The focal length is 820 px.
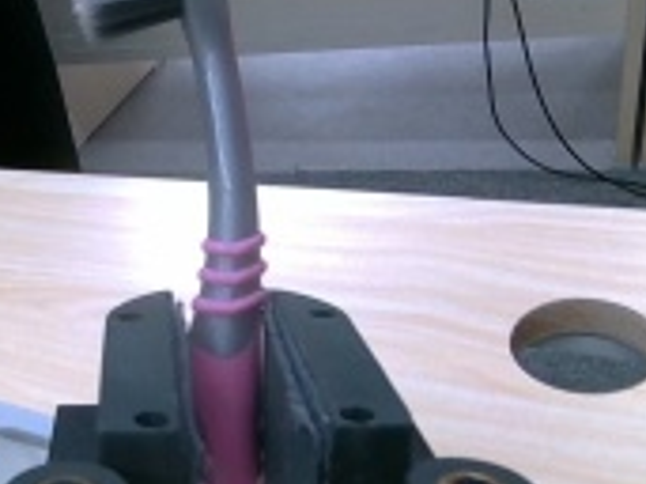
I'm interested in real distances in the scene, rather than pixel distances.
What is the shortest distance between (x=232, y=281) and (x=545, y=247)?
0.295 meters

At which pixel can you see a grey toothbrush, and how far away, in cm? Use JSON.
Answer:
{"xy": [224, 183], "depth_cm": 9.6}

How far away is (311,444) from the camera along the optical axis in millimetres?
78

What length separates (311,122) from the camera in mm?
1859

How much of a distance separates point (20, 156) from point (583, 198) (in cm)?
97.7

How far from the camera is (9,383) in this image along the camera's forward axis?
0.347m

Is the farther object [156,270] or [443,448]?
[156,270]

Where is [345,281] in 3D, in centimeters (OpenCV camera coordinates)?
(0.9, 1.8, 37.2)

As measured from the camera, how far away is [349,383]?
0.084m

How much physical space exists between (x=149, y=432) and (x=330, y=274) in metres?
0.305

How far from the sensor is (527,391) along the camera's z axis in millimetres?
310

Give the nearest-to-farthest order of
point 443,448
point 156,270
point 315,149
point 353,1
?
1. point 443,448
2. point 156,270
3. point 353,1
4. point 315,149

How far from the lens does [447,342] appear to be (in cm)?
33.4

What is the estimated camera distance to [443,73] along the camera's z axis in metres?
1.864

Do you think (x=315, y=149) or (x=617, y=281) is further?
(x=315, y=149)

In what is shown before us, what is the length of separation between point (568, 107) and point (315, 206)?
1302 millimetres

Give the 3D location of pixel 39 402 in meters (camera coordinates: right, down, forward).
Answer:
(-0.121, 0.069, 0.335)

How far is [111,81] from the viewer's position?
2092 mm
